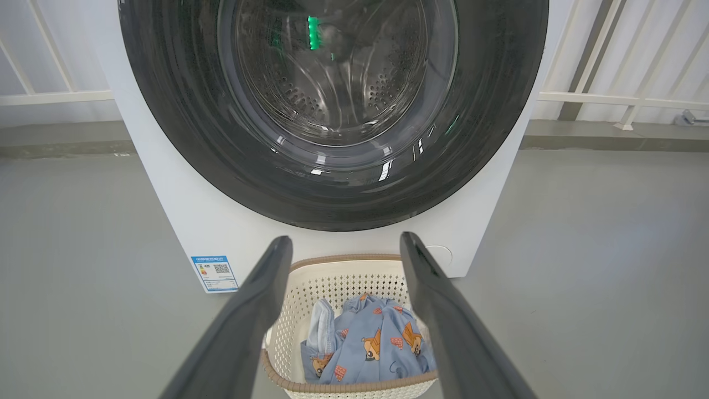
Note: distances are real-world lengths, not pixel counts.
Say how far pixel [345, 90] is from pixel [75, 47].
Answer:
1221 mm
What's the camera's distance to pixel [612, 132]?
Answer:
1237 mm
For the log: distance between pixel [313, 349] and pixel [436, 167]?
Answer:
344 mm
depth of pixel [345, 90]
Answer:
405 mm
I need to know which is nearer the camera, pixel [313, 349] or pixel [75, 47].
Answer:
Pixel [313, 349]
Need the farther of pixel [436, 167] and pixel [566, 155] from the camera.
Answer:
Pixel [566, 155]
